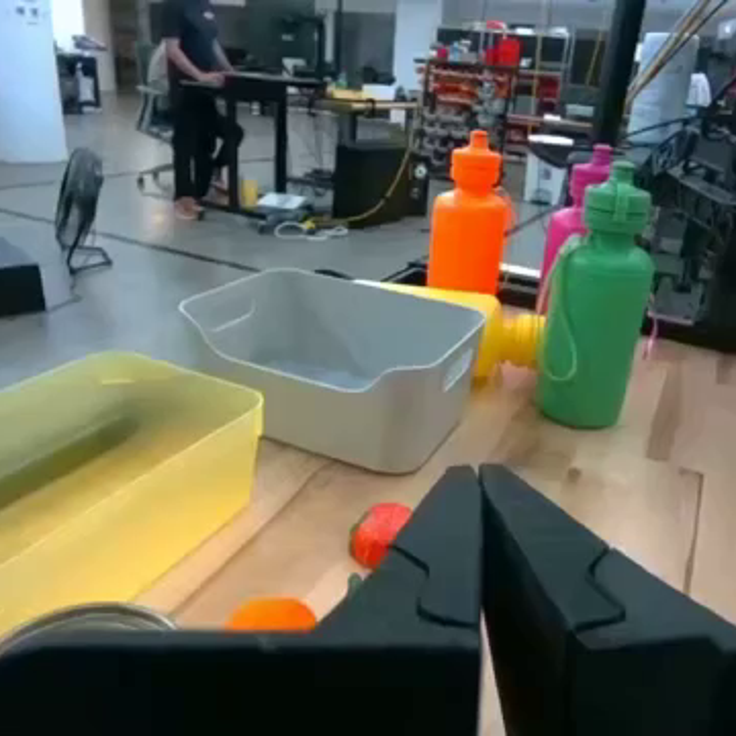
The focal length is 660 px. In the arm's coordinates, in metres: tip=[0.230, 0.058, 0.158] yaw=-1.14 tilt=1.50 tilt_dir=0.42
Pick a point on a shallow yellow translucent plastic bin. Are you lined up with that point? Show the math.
Shallow yellow translucent plastic bin: pixel (3, 491)
Going straight down, the gripper lands: below the image
Offset right in the image: about -0.228 m
Offset up in the image: about 0.213 m
Image right, in the arm's axes = (cos(yaw), sin(yaw)) = (cos(-1.14), sin(-1.14)) = (0.418, -0.909)
Image up, in the arm's axes = (-sin(yaw), cos(yaw)) = (0.909, 0.418)
Move = offset right * image right + offset up * image up = -0.228 * (0.418, -0.909) + 0.213 * (0.909, 0.418) = (0.098, 0.296) m
Target = tip + move = (0.230, 0.058) + (0.098, 0.296) = (0.328, 0.354) m
Length of the move = sqrt(0.098^2 + 0.296^2) = 0.312 m
Lined up (within 0.02 m)? 0.312 >= 0.02, so no
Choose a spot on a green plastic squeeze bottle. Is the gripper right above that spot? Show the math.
Green plastic squeeze bottle: pixel (595, 307)
Going straight down, the gripper lands: below the image
Offset right in the image: about 0.122 m
Offset up in the image: about 0.361 m
Image right, in the arm's axes = (cos(yaw), sin(yaw)) = (cos(-1.14), sin(-1.14)) = (0.418, -0.909)
Image up, in the arm's axes = (-sin(yaw), cos(yaw)) = (0.909, 0.418)
Move = offset right * image right + offset up * image up = 0.122 * (0.418, -0.909) + 0.361 * (0.909, 0.418) = (0.379, 0.040) m
Target = tip + move = (0.230, 0.058) + (0.379, 0.040) = (0.609, 0.098) m
Length of the move = sqrt(0.379^2 + 0.040^2) = 0.381 m
Lined up (within 0.02 m)? 0.381 >= 0.02, so no
